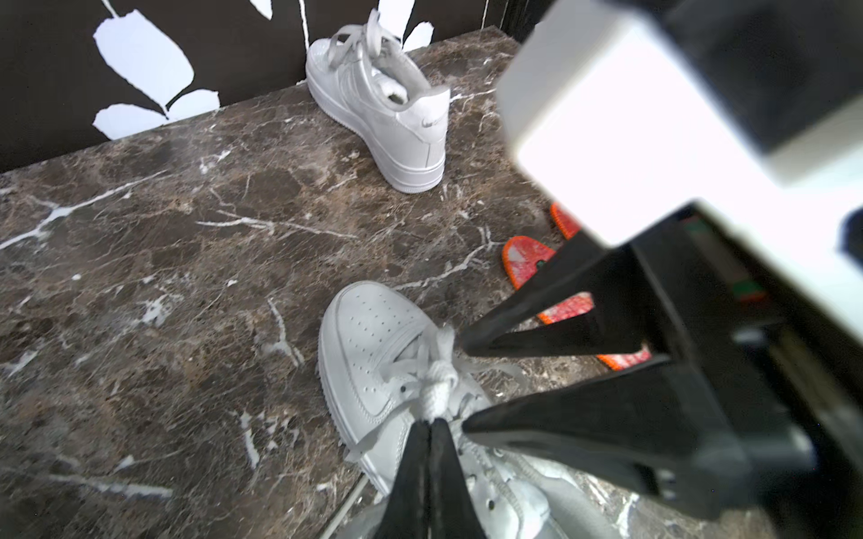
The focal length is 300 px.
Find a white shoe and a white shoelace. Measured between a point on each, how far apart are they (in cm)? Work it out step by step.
White shoe: at (370, 86), depth ≈ 32.0 cm
White shoelace: at (370, 30), depth ≈ 30.3 cm
Gap across the image ≈ 4.4 cm
Depth gap = 32.0 - 30.3 = 1.7 cm
Total distance = √(gap across the image² + depth gap²) = √(4.4² + 1.7²) = 4.7 cm
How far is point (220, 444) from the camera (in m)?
0.23
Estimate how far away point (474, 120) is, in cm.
47.3
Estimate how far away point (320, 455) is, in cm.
23.4
